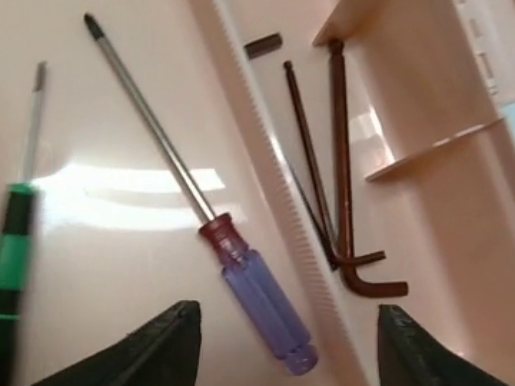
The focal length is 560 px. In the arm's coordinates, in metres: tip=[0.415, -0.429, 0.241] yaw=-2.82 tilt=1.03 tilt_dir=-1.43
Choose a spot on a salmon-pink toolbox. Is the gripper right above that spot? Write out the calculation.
Salmon-pink toolbox: at (461, 276)
Where the gripper would land: (234, 316)
Gap right in the picture ≈ 0.170 m
Gap up in the picture ≈ 0.029 m
Picture right, in the arm's axes = (cos(yaw), sin(yaw)) = (cos(-2.82), sin(-2.82)) = (-0.949, -0.316)
Picture up, in the arm's axes = (-sin(yaw), cos(yaw)) = (0.316, -0.949)
Move = gap right × picture right + gap up × picture up = 0.170 × (-0.949, -0.316) + 0.029 × (0.316, -0.949) = (-0.152, -0.081) m
Goal = tip + move = (0.415, -0.429) + (-0.152, -0.081) = (0.263, -0.510) m
Length of the move = √((-0.152)² + (-0.081)²) = 0.172 m
Lined up (within 0.02 m)? 0.172 ≥ 0.02, so no
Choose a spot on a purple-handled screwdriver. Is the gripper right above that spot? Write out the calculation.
Purple-handled screwdriver: at (268, 312)
Where the gripper would land: (234, 316)
Gap right in the picture ≈ 0.013 m
Gap up in the picture ≈ 0.002 m
Picture right, in the arm's axes = (cos(yaw), sin(yaw)) = (cos(-2.82), sin(-2.82)) = (-0.949, -0.316)
Picture up, in the arm's axes = (-sin(yaw), cos(yaw)) = (0.316, -0.949)
Move = gap right × picture right + gap up × picture up = 0.013 × (-0.949, -0.316) + 0.002 × (0.316, -0.949) = (-0.012, -0.006) m
Goal = tip + move = (0.415, -0.429) + (-0.012, -0.006) = (0.403, -0.435) m
Length of the move = √((-0.012)² + (-0.006)²) = 0.013 m
Lined up (within 0.02 m)? 0.013 < 0.02, so yes
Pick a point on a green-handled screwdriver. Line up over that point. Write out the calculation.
Green-handled screwdriver: at (3, 305)
Where the gripper would land: (234, 316)
Gap right in the picture ≈ -0.087 m
Gap up in the picture ≈ 0.004 m
Picture right, in the arm's axes = (cos(yaw), sin(yaw)) = (cos(-2.82), sin(-2.82)) = (-0.949, -0.316)
Picture up, in the arm's axes = (-sin(yaw), cos(yaw)) = (0.316, -0.949)
Move = gap right × picture right + gap up × picture up = -0.087 × (-0.949, -0.316) + 0.004 × (0.316, -0.949) = (0.084, 0.024) m
Goal = tip + move = (0.415, -0.429) + (0.084, 0.024) = (0.499, -0.405) m
Length of the move = √(0.084² + 0.024²) = 0.087 m
Lined up before moving (within 0.02 m)? 0.087 ≥ 0.02, so no
